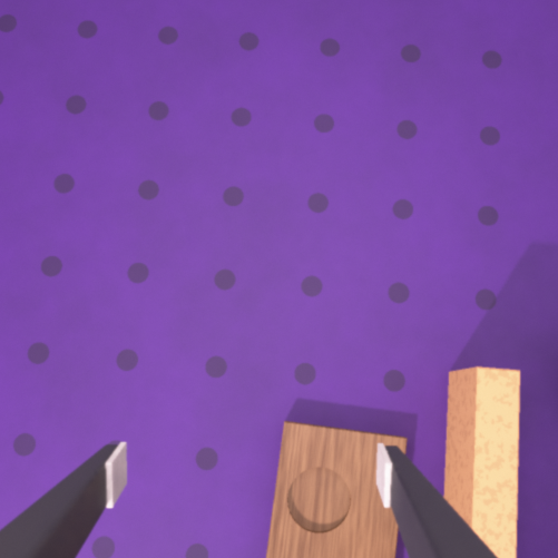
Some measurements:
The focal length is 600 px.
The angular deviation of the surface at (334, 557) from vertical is 90 deg.
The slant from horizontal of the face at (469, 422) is 90 deg.
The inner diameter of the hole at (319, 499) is 1.3in.
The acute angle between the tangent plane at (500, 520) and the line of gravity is 90 deg.
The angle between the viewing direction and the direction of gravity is 11 deg.
